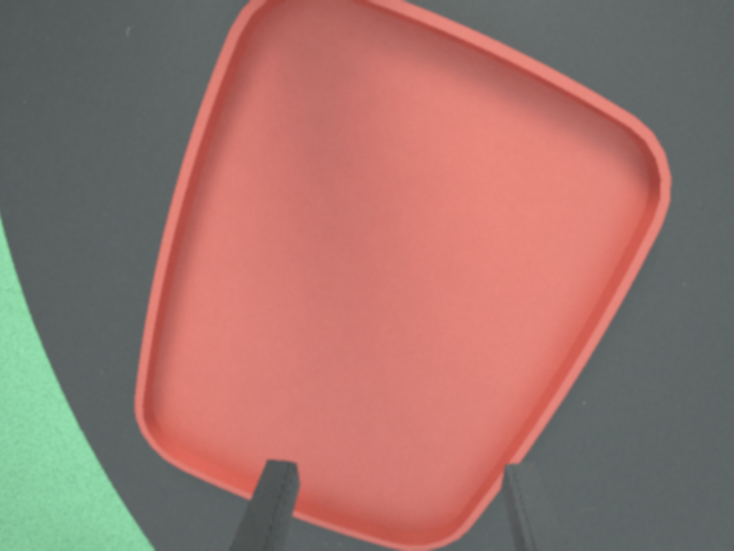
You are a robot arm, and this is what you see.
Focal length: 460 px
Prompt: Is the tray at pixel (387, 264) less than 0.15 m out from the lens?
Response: No

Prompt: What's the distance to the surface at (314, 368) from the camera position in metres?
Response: Approx. 0.234 m

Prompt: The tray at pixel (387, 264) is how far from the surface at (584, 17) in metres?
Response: Approx. 0.150 m

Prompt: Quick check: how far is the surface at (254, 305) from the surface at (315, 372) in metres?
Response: Approx. 0.047 m

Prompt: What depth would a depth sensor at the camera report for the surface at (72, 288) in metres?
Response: Approx. 0.241 m

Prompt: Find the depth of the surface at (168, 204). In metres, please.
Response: Approx. 0.218 m

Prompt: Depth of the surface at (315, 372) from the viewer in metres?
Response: Approx. 0.235 m

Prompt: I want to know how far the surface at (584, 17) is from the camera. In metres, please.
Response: Approx. 0.171 m

